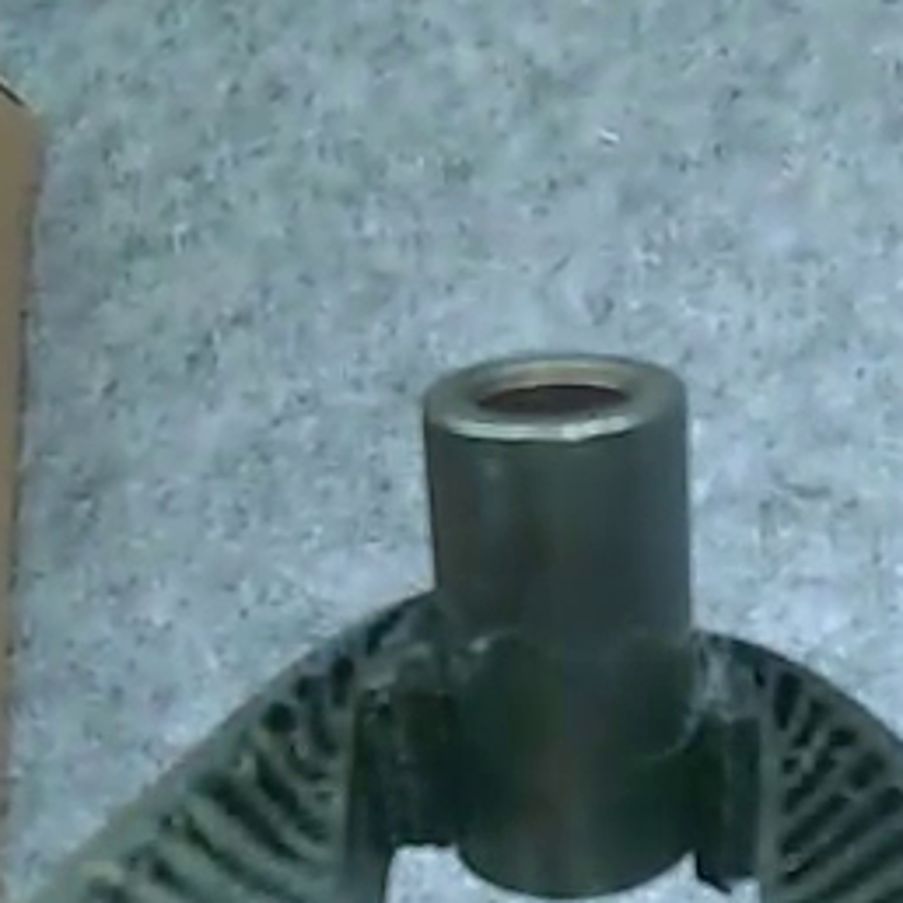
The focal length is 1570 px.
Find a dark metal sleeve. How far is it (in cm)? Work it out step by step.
Position in the image: (554, 456)
Opposite edges: (550, 360), (586, 894)
Apparent size = sqrt((586 - 550)^2 + (894 - 360)^2) = 535 px
True size: about 3.6 cm
Depth = focal length * true size / apparent size = 1570 * 3.6 / 535 = 10.6 cm
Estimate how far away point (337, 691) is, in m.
0.107
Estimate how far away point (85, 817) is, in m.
0.197
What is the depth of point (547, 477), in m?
0.099
